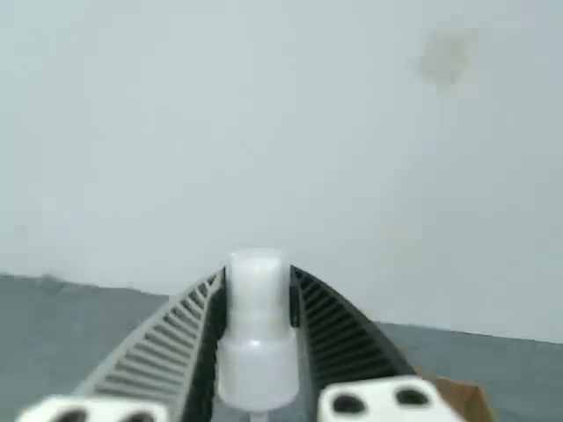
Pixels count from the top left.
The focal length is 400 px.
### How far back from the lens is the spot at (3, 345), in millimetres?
407 mm

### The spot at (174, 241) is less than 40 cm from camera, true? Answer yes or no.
no

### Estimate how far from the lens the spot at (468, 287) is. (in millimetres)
652 mm

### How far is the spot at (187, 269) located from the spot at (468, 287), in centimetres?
45.3 cm

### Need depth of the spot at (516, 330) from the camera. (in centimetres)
68.0 cm

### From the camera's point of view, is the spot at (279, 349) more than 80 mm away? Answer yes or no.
yes

